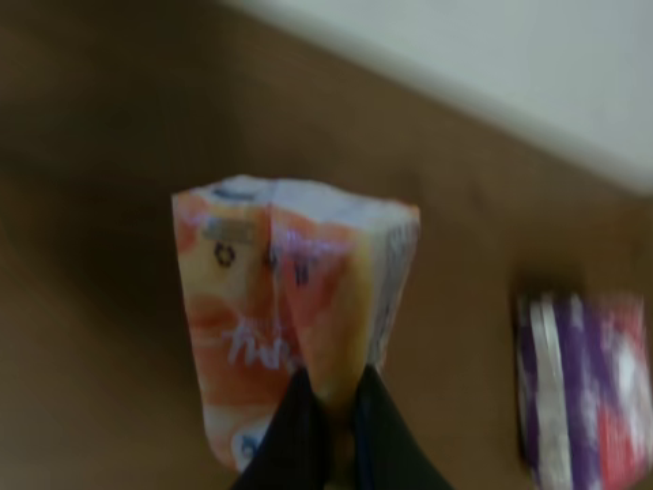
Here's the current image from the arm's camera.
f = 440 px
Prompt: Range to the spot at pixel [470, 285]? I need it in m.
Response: It's roughly 0.328 m from the lens.

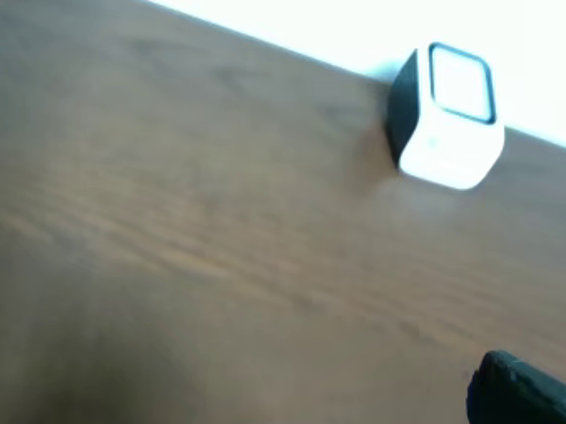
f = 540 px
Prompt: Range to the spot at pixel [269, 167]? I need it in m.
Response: It's roughly 0.456 m from the lens.

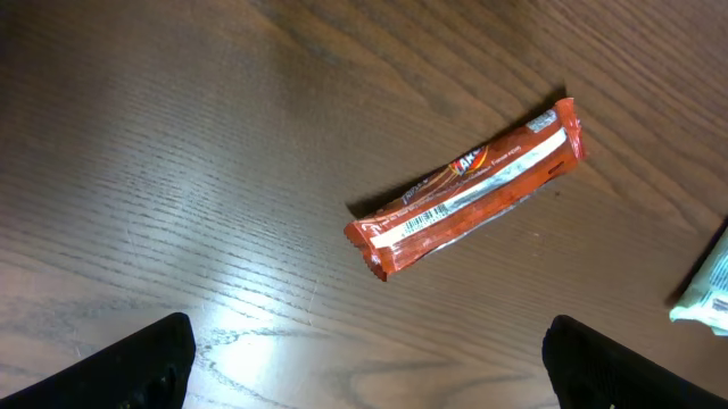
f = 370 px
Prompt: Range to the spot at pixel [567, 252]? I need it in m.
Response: It's roughly 0.306 m from the lens.

